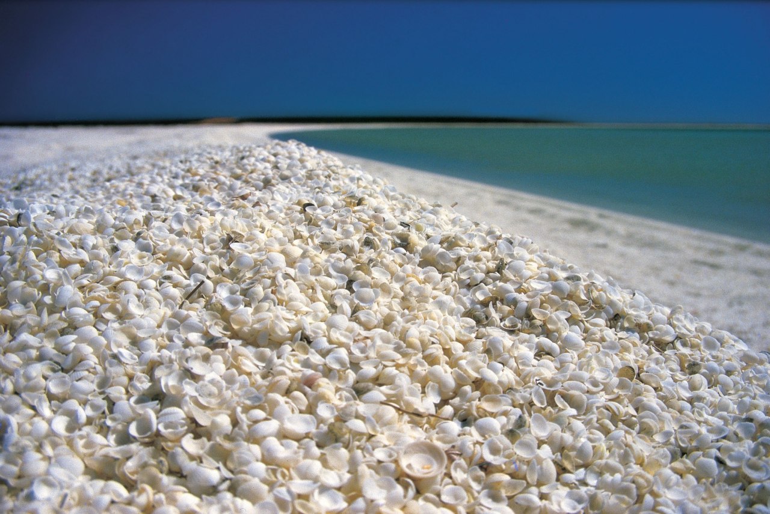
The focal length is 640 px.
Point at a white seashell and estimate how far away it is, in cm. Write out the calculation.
Pixel: (423, 459)
Opposite edges: (398, 458), (446, 461)
Apparent span = √((446 − 398)² + (461 − 458)²) = 48 px
Real span ≈ 1.3 cm
Distance from the camera = focal length × real span / apparent span = 640 × 1.3 / 48 = 17.3 cm
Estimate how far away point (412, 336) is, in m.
0.209
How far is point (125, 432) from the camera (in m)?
0.173
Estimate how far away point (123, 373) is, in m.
0.188
